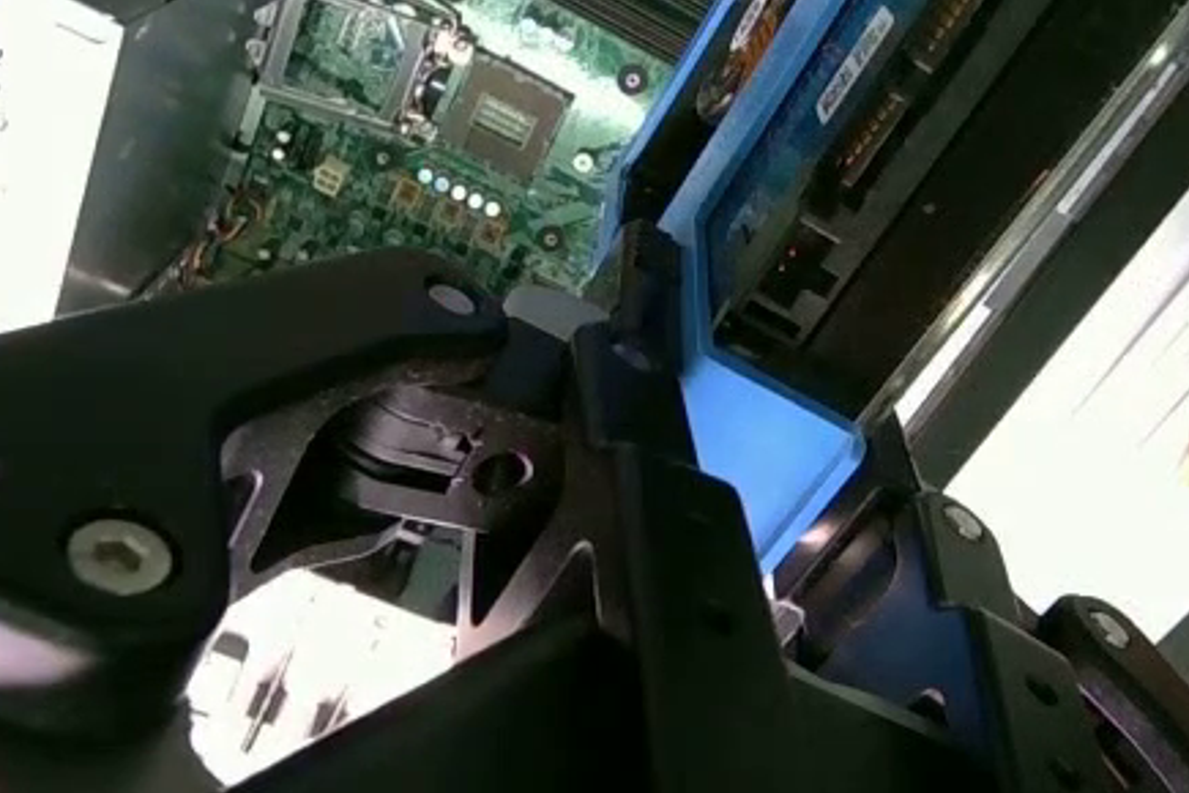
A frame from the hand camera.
narrower than 8 centimetres, the processor chip at (504, 118)? Return a boolean. true
distance camera the processor chip at (504, 118)
Use centimetres. 42.4
